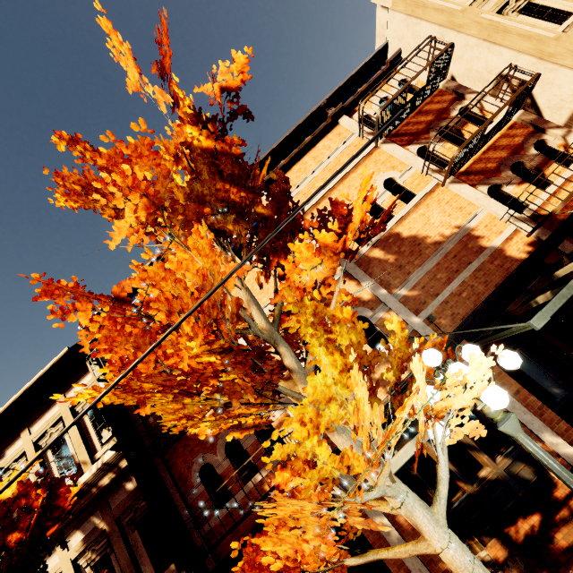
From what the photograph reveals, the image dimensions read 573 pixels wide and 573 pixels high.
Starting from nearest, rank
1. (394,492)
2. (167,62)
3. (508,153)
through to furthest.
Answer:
1. (394,492)
2. (167,62)
3. (508,153)

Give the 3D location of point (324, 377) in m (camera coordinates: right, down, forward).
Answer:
(0.45, 1.07, 3.38)

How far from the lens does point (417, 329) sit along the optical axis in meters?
7.58

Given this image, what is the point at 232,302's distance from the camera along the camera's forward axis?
11.1ft

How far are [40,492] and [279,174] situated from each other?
855 cm

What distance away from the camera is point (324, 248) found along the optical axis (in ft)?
13.5

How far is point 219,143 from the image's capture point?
15.4ft

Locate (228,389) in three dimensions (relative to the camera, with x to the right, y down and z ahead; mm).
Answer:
(-705, 1262, 3496)

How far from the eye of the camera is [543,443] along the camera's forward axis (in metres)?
6.33

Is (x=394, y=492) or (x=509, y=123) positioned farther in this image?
(x=509, y=123)

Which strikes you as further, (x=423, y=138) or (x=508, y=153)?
(x=423, y=138)

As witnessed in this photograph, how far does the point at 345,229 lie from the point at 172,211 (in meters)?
2.89

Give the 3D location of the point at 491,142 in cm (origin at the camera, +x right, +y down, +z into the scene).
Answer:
(633, -444, 886)

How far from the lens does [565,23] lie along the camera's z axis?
8.38 meters

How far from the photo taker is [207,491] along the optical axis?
7875mm

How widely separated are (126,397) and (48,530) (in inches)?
241

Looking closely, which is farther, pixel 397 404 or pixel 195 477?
pixel 195 477

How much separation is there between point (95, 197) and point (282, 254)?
9.38 feet

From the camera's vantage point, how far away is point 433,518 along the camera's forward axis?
3432mm

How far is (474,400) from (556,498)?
17.6 feet

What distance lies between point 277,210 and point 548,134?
9.08 meters

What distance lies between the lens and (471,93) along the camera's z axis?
9.41 m

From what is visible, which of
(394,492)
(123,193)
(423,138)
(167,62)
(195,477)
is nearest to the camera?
(123,193)
